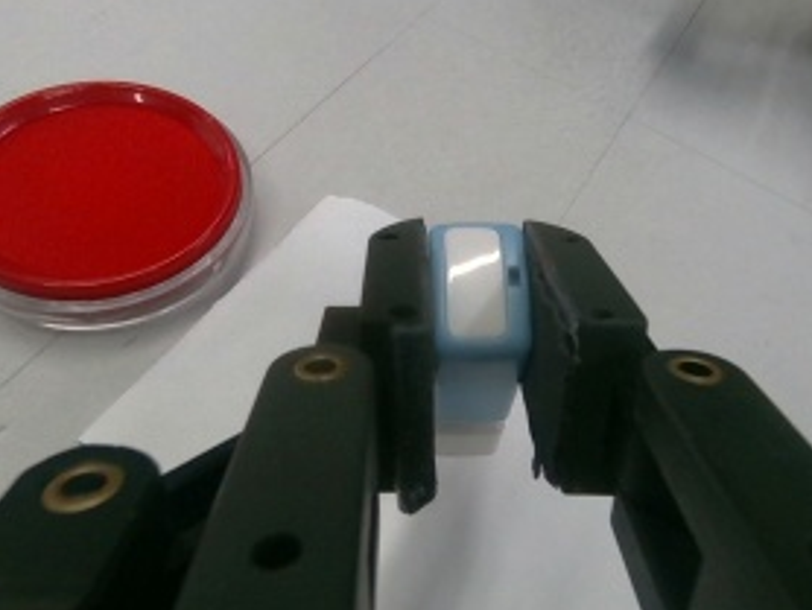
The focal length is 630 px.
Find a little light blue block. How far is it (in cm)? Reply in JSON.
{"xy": [480, 299], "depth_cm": 10.1}
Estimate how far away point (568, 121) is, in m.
0.236
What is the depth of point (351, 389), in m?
0.075
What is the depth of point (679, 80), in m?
0.260
